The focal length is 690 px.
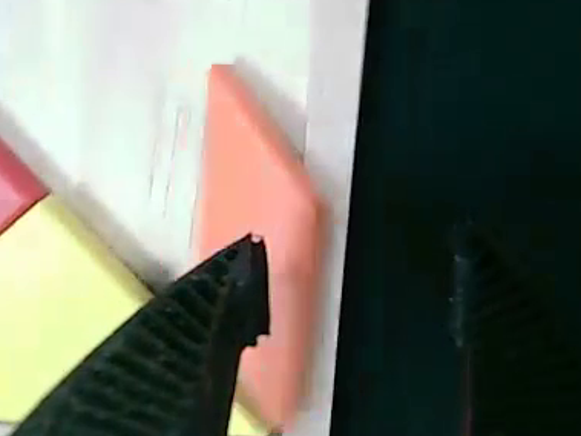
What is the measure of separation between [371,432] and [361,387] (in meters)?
0.011

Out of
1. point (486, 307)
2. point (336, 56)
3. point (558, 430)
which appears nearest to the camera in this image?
point (558, 430)

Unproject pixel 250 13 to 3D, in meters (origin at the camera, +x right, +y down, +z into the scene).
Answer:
(-0.008, -0.043, 0.143)

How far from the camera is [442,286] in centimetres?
15.7

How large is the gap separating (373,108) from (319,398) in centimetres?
6.5

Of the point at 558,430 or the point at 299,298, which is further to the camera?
the point at 299,298

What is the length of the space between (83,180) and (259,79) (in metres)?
0.044

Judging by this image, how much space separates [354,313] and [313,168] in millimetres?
36

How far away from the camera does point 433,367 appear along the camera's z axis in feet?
0.531

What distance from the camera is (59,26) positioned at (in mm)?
146

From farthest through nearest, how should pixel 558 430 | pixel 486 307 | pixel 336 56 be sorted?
pixel 336 56 > pixel 486 307 > pixel 558 430

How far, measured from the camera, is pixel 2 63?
14.9 centimetres

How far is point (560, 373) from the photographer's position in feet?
0.298

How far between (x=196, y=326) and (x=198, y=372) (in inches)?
0.40

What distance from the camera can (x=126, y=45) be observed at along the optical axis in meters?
0.146

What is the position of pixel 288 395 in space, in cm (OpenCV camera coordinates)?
(0.0, 3.8, 15.6)

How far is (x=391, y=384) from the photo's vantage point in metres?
0.163

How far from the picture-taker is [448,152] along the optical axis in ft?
0.491

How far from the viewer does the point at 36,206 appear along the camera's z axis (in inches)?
5.93

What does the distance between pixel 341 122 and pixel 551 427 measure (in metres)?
0.079

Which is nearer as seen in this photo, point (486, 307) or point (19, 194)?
point (486, 307)

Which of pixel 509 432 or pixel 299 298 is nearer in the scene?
pixel 509 432

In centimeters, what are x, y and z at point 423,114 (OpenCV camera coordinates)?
(2.9, -2.2, 14.8)
